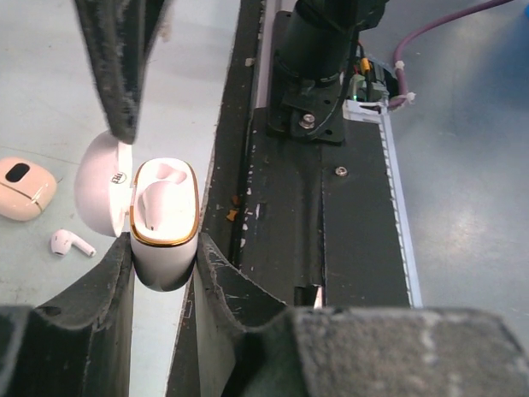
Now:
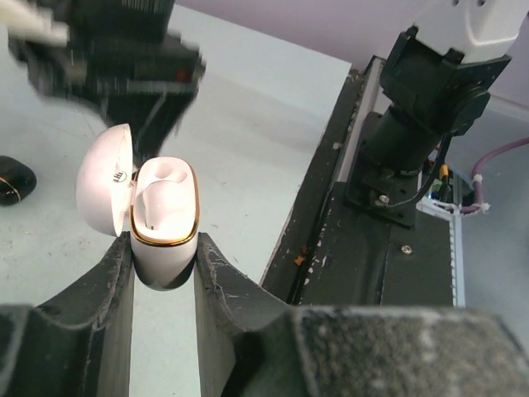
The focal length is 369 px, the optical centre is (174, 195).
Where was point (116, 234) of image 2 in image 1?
moved
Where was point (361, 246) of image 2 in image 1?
[294, 180]
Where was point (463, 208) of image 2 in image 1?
[390, 103]
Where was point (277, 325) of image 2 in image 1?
on the gripper
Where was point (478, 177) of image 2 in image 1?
[399, 64]
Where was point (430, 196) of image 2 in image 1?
[355, 98]
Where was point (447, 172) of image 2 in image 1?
[368, 65]
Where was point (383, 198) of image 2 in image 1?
[307, 117]
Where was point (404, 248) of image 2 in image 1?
[339, 170]
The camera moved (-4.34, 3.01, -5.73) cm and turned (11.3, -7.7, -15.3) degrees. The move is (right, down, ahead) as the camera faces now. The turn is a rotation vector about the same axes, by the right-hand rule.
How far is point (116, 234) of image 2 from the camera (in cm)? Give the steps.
Same point in image 1: it moved, so can't triangulate
Estimated depth ≈ 11.0 cm
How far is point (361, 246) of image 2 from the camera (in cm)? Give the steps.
Same point in image 1: (294, 180)
Lens distortion: small
Without the rotation = (294, 180) rotated by (-11.3, 7.7, 15.3) degrees = (344, 296)
Shift in y = 296 − 246 = 50 px
Pixels from centre = 296 − 195 = 101 px
Depth = (focal length × move down − pixels from centre × move ahead) / shift = (369 × 3.01 − 101 × (-5.73)) / 50 = (1110.69 − (-578.73)) / 50 = 1689.42 / 50 = 33.8 cm
